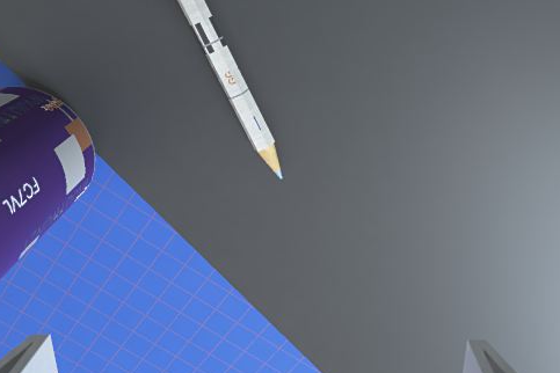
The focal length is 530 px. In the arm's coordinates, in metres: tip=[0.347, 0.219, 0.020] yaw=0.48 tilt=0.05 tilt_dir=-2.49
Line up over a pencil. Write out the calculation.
Pencil: at (191, 1)
Spot straight below the gripper: (297, 151)
Error right in the picture: about -0.035 m
Error up in the picture: about 0.058 m
Picture right, in the arm's axes = (cos(yaw), sin(yaw)) = (cos(0.48), sin(0.48)) = (0.887, 0.462)
Picture up, in the arm's axes = (-sin(yaw), cos(yaw)) = (-0.462, 0.887)
Move = error right * picture right + error up * picture up = -0.035 * (0.887, 0.462) + 0.058 * (-0.462, 0.887) = (-0.058, 0.035) m
Goal = tip + move = (0.347, 0.219) + (-0.058, 0.035) = (0.289, 0.254) m
Distance to move = sqrt((-0.058)^2 + 0.035^2) = 0.068 m
Lined up to begin with (within 0.02 m)? 0.068 >= 0.02, so no
